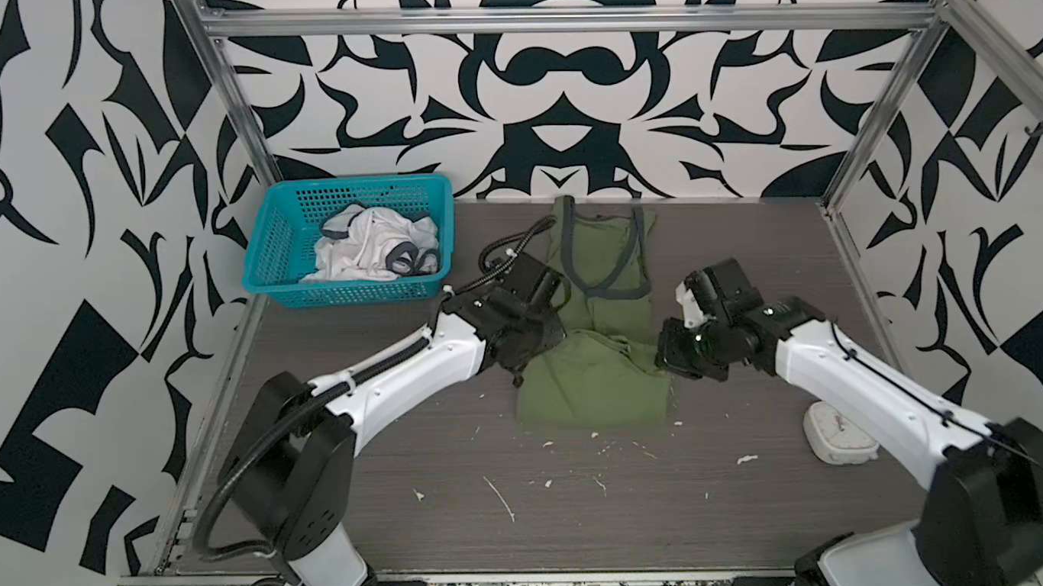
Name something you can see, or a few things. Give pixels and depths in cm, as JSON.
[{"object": "white grey tank top", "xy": [356, 243], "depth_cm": 103.3}, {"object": "teal plastic basket", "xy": [285, 225], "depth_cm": 112.7}]
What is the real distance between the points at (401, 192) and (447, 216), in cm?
23.8
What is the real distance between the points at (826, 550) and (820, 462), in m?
0.24
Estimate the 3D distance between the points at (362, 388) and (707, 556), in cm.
57.2
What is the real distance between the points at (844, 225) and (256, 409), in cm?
121.3
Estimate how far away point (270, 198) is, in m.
1.11
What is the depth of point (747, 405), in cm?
94.6
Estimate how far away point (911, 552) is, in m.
0.51
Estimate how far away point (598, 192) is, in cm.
125.9
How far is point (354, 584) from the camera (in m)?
0.64
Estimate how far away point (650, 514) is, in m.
0.83
